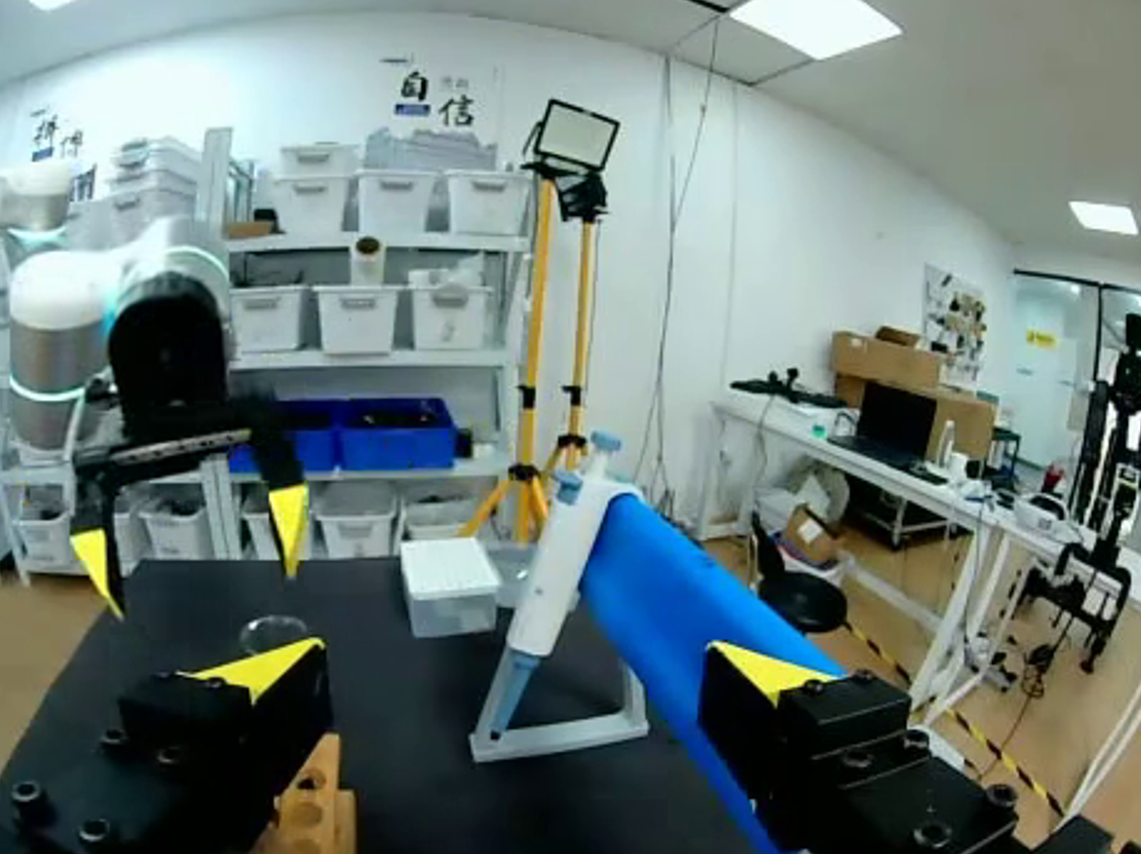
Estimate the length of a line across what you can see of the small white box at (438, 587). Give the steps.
Actual size ≈ 10.8 cm
Edges: (404, 591), (499, 582)
Size in the image = √((499 - 404)² + (591 - 582)²) = 95 px
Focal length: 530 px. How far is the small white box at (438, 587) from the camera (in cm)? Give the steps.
Distance = focal length × actual size / size in the image = 530 × 10.8 / 95 = 60.3 cm
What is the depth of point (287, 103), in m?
1.800
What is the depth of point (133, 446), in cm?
23.5
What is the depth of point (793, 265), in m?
2.653
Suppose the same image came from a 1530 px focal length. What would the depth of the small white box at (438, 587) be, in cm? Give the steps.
Distance = focal length × actual size / size in the image = 1530 × 10.8 / 95 = 173.9 cm
